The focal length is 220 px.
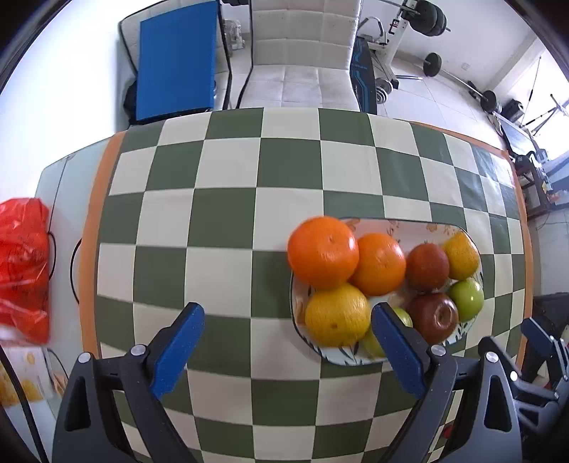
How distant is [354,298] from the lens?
0.568 feet

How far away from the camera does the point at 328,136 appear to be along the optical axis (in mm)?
267

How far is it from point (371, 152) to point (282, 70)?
2.252 feet

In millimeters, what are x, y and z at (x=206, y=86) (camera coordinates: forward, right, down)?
(533, -255, -495)

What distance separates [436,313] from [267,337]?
181mm

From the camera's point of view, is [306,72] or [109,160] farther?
[306,72]

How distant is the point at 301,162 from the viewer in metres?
0.26

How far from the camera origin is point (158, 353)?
68 millimetres

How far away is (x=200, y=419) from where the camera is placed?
197 mm

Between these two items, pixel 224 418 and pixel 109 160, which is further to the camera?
pixel 109 160

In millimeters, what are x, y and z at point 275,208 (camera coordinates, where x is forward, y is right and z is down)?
(247, -12, -38)

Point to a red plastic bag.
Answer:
(23, 267)

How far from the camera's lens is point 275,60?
64.2 centimetres

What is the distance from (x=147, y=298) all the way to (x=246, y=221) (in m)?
0.16

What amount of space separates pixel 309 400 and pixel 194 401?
14.4 cm

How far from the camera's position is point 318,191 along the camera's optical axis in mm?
253

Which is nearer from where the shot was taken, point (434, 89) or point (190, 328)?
point (190, 328)

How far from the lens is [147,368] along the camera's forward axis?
61mm
